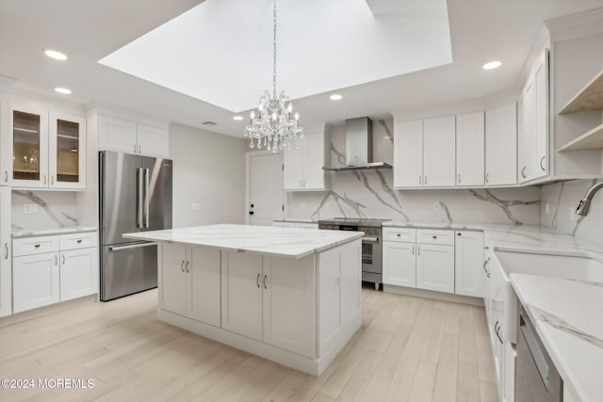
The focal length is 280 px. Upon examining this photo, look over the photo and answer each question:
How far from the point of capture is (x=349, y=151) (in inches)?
170

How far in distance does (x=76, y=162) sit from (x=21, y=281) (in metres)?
1.45

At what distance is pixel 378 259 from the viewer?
3787mm

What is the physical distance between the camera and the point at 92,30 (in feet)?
6.71

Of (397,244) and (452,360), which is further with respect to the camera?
(397,244)

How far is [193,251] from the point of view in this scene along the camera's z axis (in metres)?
2.62

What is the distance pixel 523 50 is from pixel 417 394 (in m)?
2.72

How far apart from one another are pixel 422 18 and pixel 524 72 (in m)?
1.09

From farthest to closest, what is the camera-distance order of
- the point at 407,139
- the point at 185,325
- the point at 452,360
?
the point at 407,139 > the point at 185,325 > the point at 452,360

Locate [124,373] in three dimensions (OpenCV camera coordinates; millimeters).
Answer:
(-1255, 1225, 2018)

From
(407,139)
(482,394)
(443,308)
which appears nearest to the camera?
(482,394)

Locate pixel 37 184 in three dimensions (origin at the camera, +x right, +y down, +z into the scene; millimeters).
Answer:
(-2987, -181, 3211)

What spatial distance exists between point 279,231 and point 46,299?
8.83 ft

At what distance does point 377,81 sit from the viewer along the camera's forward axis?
2.93 meters

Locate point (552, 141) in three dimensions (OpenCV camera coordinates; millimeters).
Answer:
(1743, -412, 1972)

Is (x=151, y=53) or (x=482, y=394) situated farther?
(x=151, y=53)

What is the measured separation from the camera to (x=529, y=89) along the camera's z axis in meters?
2.49

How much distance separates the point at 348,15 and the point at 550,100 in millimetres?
2101

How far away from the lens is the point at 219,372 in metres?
2.04

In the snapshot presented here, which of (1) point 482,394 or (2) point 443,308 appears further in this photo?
(2) point 443,308

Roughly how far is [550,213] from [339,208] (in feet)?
8.70

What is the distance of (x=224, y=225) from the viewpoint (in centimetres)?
352

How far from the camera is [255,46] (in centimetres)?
362
